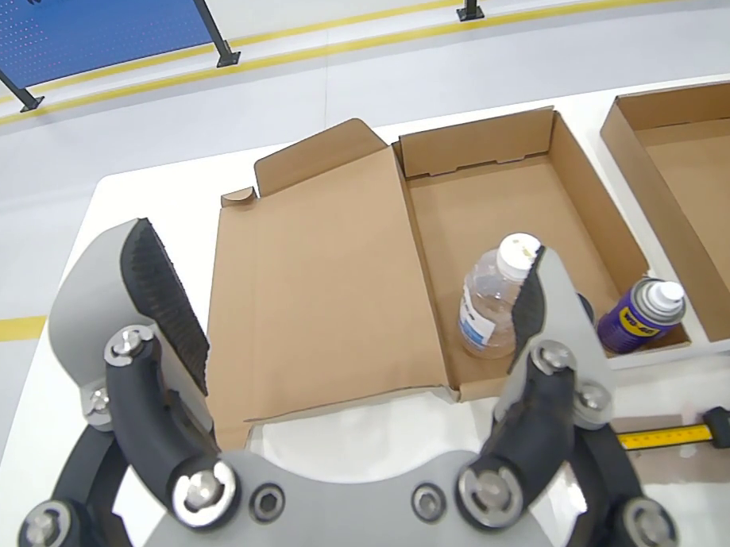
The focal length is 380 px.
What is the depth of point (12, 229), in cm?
178.7
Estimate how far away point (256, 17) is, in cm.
219.3
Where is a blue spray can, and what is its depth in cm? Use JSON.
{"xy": [638, 316], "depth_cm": 31.7}
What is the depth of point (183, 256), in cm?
53.7
